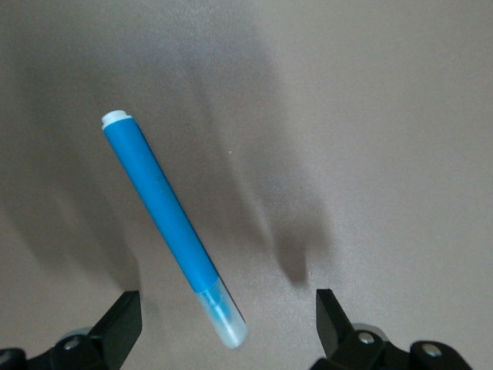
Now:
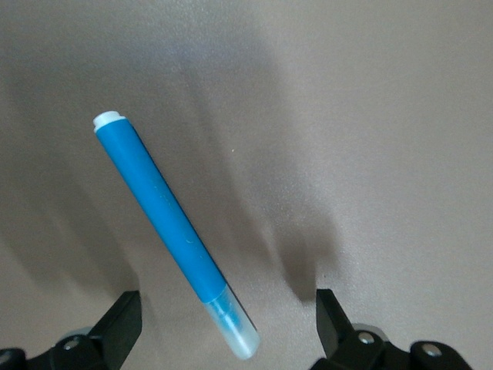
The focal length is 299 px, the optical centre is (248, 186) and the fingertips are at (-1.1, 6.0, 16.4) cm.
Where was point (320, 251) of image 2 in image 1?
[308, 250]
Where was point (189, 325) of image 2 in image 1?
[181, 314]
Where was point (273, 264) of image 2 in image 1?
[263, 259]
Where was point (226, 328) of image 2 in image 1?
[216, 318]
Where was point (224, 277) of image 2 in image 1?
[217, 271]
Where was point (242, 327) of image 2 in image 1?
[231, 318]
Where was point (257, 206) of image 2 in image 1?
[251, 205]
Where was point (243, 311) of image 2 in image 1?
[232, 303]
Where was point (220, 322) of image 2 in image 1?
[211, 312]
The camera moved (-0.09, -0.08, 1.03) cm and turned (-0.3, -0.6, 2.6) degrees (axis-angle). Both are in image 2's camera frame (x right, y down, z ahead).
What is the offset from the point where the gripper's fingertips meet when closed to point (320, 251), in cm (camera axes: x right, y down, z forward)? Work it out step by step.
Same point in image 1: (308, 250)
Lens distortion: small
Corrected for the turn = (308, 250) rotated by (0.3, 0.6, -2.6) degrees = (314, 246)
Parallax in x = 314 - 320 = -6 px, too small to triangulate
Depth by eye ≈ 15.1 cm
Right of the camera = (x - centre x) × depth / focal length = (320 - 248) × 15.1 / 299 = 3.6 cm
Down from the camera = (y - centre y) × depth / focal length = (251 - 186) × 15.1 / 299 = 3.3 cm
From the fingertips = (right, down, depth) - fingertips = (3.6, 3.3, 15.1) - (-1.1, 6.0, 16.4) = (4.7, -2.7, -1.3) cm
Between the fingers? no
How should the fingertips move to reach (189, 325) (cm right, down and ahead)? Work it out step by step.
Same point in image 1: (181, 314)
Lens distortion: small
Corrected for the turn = (181, 314) rotated by (0.3, 0.6, -2.6) degrees = (190, 315)
Parallax in y = 315 - 325 = -10 px
Pixels from centre = 315 - 186 = 129 px
Depth = (focal length × move down - pixels from centre × move ahead) / parallax = (299 × (-0.08) - 129 × 1.03) / (-10) = (-23.92 - 132.87) / (-10) = -156.79 / (-10) = 15.7 cm
Right of the camera = (x - centre x) × depth / focal length = (189 - 248) × 15.7 / 299 = -3.1 cm
Down from the camera = (y - centre y) × depth / focal length = (325 - 186) × 15.7 / 299 = 7.3 cm
From the fingertips = (right, down, depth) - fingertips = (-3.1, 7.3, 15.7) - (-1.1, 6.0, 16.4) = (-2.0, 1.3, -0.7) cm
Between the fingers? maybe
